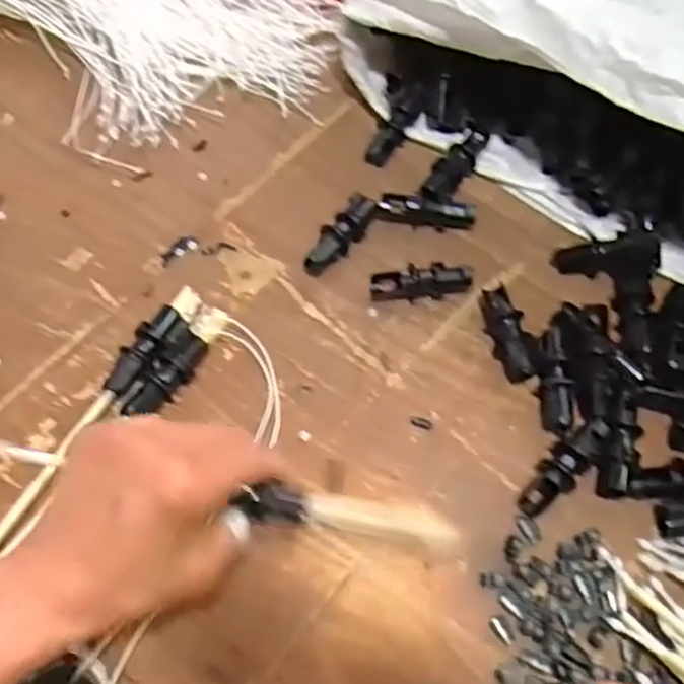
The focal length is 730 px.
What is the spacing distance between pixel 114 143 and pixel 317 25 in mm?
189

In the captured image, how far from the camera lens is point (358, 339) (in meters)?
0.48

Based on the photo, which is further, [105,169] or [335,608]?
[105,169]

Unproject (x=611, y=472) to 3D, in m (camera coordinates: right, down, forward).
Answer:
(0.157, 0.076, 0.425)

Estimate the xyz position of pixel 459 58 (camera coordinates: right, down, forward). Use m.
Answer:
(0.083, -0.202, 0.518)

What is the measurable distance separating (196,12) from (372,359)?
1.075 feet

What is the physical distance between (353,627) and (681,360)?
261mm

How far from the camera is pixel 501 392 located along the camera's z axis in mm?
467

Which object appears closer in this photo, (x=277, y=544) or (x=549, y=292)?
(x=277, y=544)

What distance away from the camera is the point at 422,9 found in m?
0.48

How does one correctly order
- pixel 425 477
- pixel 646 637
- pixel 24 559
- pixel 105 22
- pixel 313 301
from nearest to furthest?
pixel 24 559 → pixel 646 637 → pixel 425 477 → pixel 313 301 → pixel 105 22

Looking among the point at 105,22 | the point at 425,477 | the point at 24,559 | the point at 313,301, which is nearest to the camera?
the point at 24,559

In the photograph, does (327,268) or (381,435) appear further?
(327,268)

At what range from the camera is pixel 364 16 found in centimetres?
50.6

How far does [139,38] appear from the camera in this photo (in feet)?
1.88

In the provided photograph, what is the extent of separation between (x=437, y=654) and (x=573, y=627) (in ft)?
0.25

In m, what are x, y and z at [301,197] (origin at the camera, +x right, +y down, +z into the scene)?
(-0.029, -0.105, 0.529)

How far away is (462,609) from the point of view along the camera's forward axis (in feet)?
1.33

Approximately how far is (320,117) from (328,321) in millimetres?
170

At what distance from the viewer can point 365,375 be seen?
1.545 feet

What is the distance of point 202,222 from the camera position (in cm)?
52.1

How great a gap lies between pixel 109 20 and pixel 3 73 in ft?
0.32

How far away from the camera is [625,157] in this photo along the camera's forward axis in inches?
19.35
